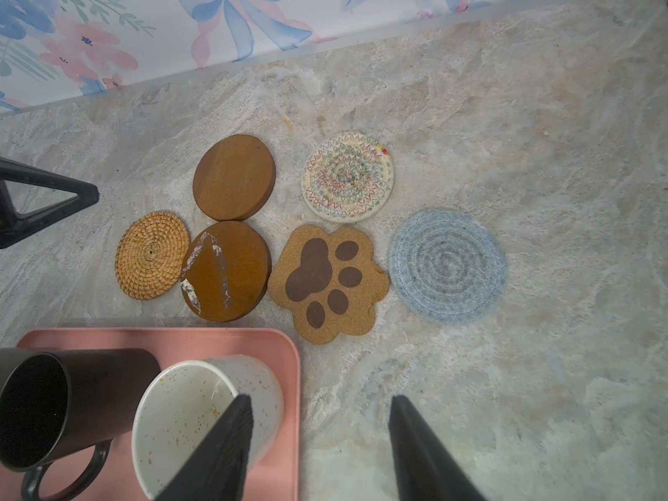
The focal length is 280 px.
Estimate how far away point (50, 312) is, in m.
0.369
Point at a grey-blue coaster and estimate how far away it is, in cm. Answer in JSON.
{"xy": [446, 253], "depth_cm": 27.2}
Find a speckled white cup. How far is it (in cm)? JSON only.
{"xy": [192, 392], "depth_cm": 25.4}
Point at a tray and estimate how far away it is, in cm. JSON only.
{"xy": [175, 345], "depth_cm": 31.5}
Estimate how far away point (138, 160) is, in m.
0.408
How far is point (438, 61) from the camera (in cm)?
33.4
